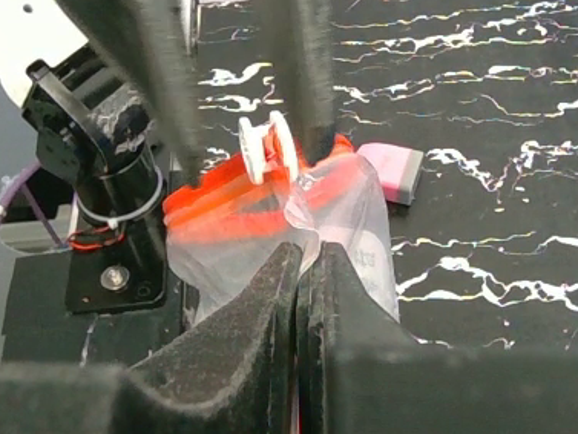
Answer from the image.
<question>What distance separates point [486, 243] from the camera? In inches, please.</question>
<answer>19.1</answer>
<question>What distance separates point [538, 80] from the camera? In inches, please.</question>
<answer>23.2</answer>
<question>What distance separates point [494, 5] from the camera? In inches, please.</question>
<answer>26.0</answer>
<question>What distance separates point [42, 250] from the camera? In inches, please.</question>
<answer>20.3</answer>
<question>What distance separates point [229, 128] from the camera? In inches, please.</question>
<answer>22.7</answer>
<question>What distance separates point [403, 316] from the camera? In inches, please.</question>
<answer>17.9</answer>
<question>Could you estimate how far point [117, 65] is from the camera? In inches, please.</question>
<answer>6.3</answer>
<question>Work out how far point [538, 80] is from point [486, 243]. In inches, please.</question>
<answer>7.7</answer>
